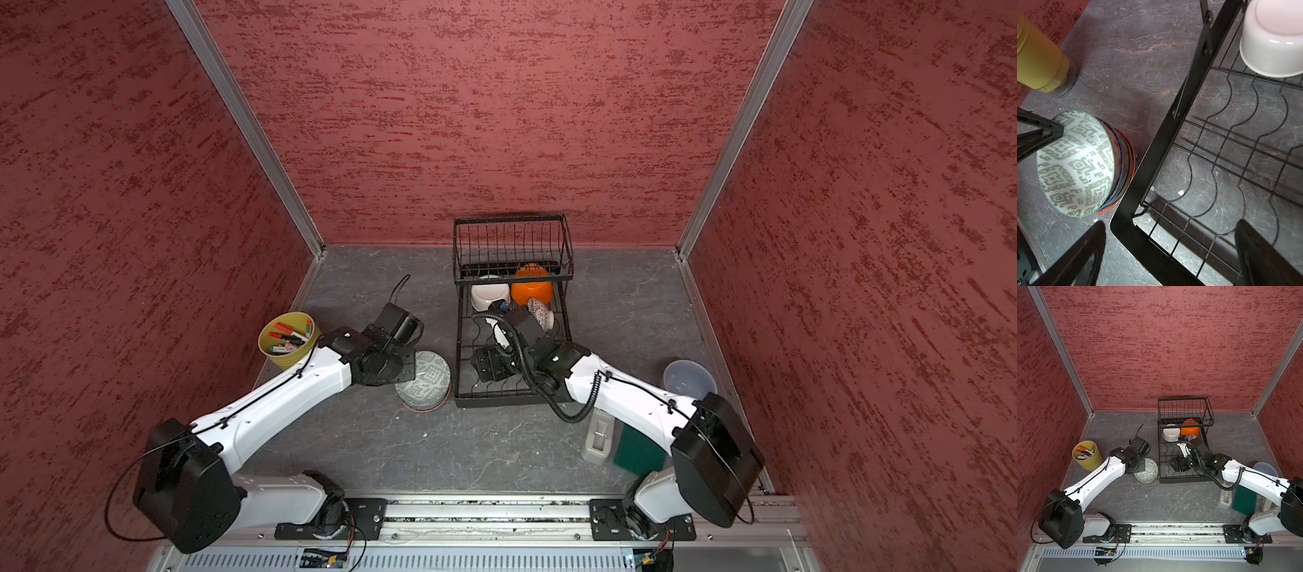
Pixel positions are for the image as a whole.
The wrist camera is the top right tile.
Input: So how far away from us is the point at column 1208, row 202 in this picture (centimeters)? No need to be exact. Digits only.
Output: 22
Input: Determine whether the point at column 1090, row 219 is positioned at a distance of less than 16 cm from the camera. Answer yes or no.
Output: no
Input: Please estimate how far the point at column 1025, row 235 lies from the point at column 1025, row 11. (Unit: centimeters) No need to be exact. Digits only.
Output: 52
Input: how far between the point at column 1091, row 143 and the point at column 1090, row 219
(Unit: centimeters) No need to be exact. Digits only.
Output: 14
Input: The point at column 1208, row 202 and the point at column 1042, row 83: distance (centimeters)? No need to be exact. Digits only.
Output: 41
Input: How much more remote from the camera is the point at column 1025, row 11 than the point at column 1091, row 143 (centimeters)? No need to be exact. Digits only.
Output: 20
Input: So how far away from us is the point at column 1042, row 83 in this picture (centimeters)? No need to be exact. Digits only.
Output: 36
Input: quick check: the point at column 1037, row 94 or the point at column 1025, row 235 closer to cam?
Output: point at column 1025, row 235
